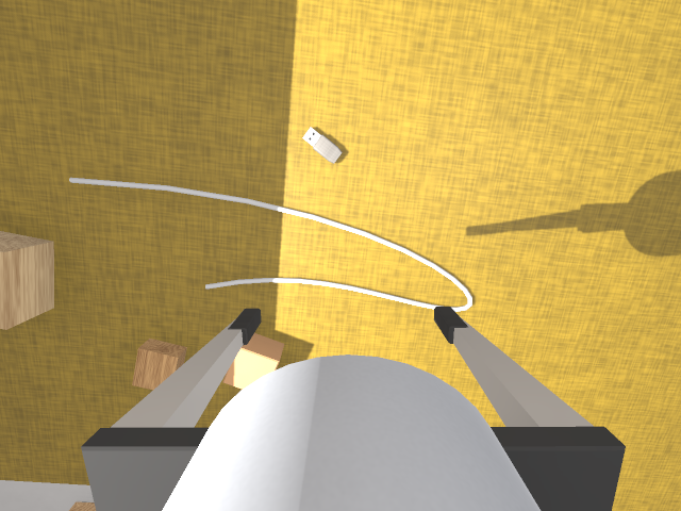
What's the z-distance of the USB stick seen at (322, 145) from the camera?
a: 0.378 meters b: 0.138 meters c: 0.270 meters d: 0.193 meters
-> c
I want to know how far the point at (413, 201) is from the camera.
a: 2.506 meters b: 0.597 meters c: 0.291 meters d: 1.223 meters
-> c
Tell me if the point at (234, 177) is beyond 0.13 meters from the camera.
a: No b: Yes
-> b
Compute the depth of the point at (666, 155) in camera coordinates.
a: 0.520 meters b: 0.288 meters c: 0.159 meters d: 0.088 meters
-> b
Tell me if the block seen at (253, 361) is nearer to the camera than 0.1 meters.
a: No b: Yes
-> a
is the point at (446, 302) more distant from the lens than the point at (446, 112)
a: Yes b: No
-> a
distance from camera to the point at (591, 212)?
a: 0.169 meters b: 0.299 meters
-> b
